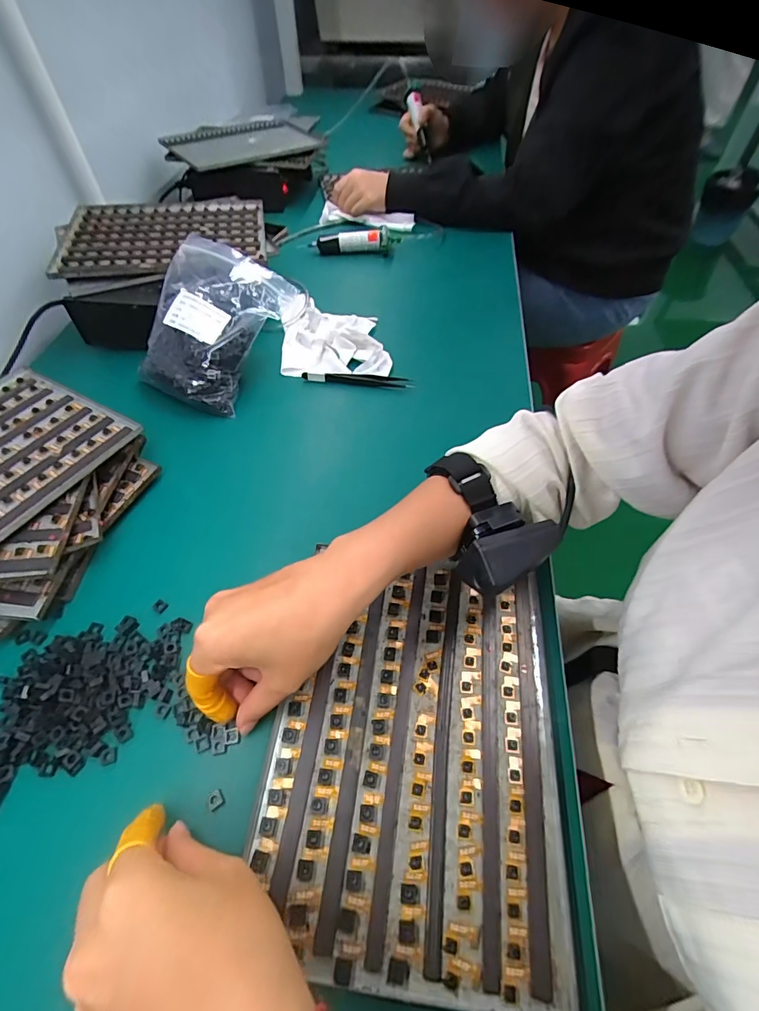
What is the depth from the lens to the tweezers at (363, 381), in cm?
49.5
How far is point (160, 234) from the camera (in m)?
0.561
